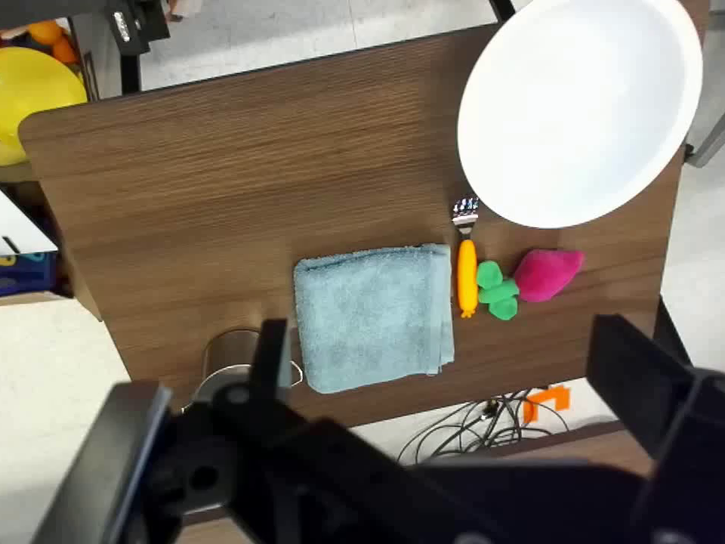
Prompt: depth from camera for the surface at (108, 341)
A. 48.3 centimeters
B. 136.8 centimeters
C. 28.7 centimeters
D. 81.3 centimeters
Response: B

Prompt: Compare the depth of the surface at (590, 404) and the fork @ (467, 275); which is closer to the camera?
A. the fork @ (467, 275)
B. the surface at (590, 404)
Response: A

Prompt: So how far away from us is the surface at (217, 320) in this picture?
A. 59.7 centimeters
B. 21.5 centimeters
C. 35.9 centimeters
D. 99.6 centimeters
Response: A

